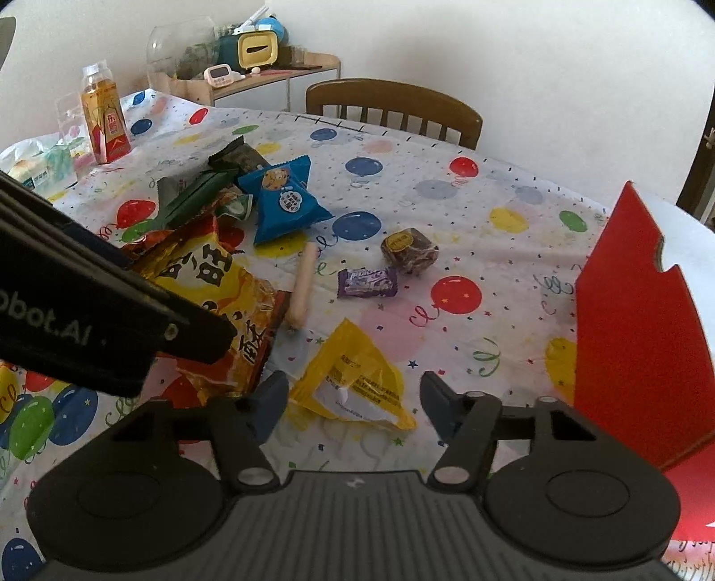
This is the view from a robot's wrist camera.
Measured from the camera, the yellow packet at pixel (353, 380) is 145 mm away.
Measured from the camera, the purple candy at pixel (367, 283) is 222 mm away.
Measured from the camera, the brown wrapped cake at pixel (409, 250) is 226 mm away.
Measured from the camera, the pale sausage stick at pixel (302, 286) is 213 mm away.
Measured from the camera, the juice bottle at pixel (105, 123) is 372 mm away.
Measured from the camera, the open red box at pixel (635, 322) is 127 mm away.
